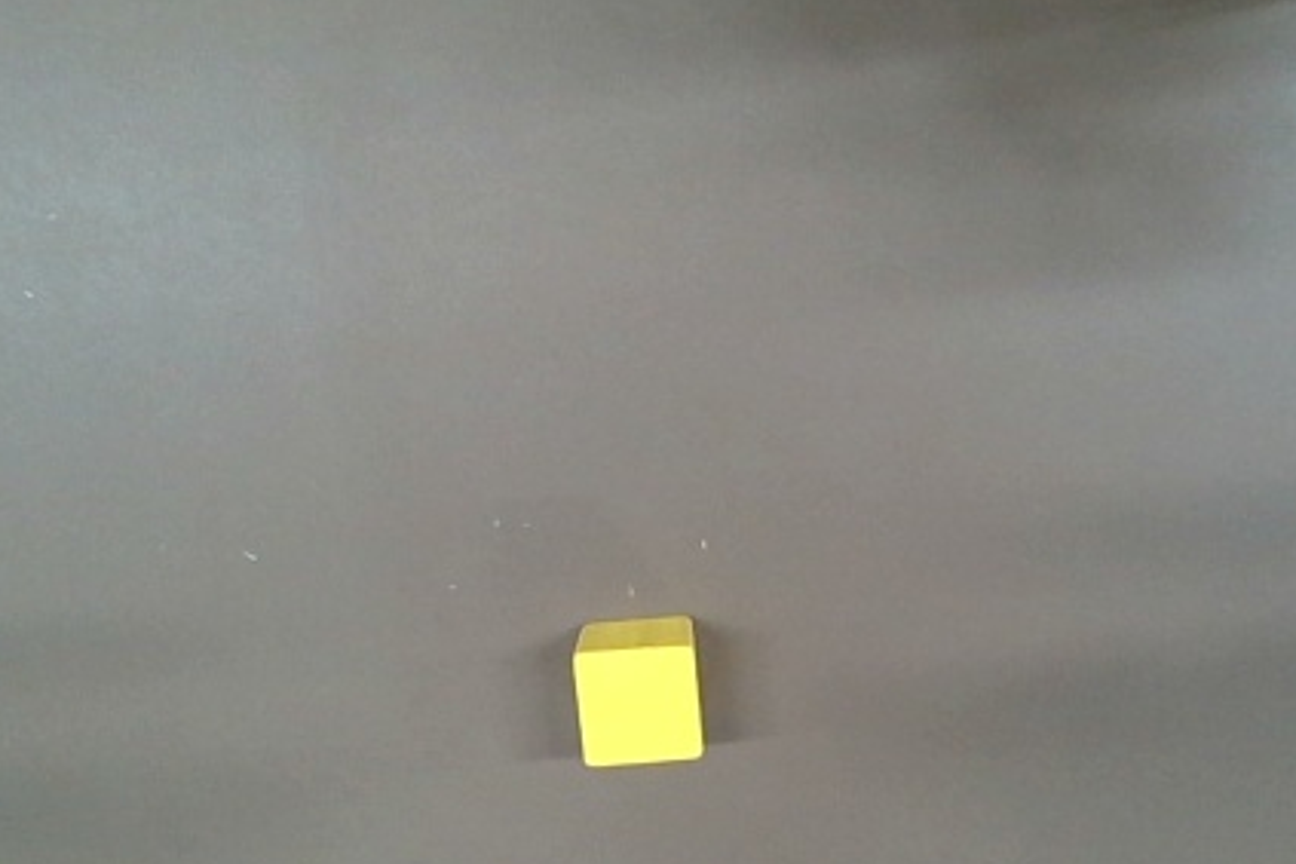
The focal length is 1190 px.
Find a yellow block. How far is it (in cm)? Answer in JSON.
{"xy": [635, 669], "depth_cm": 48.0}
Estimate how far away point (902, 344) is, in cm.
49.8
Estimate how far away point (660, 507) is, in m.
0.51
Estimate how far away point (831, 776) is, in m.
0.54
